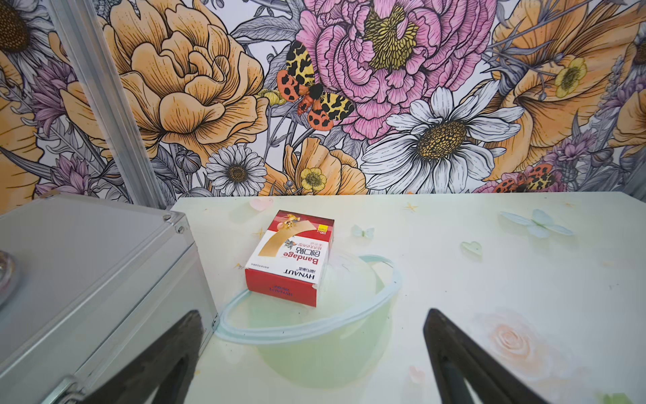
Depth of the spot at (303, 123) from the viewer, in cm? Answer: Roughly 45.2 cm.
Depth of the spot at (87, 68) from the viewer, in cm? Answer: Roughly 34.9 cm.
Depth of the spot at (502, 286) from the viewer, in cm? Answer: Roughly 34.4 cm.
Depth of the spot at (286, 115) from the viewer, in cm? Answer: Roughly 44.2 cm.
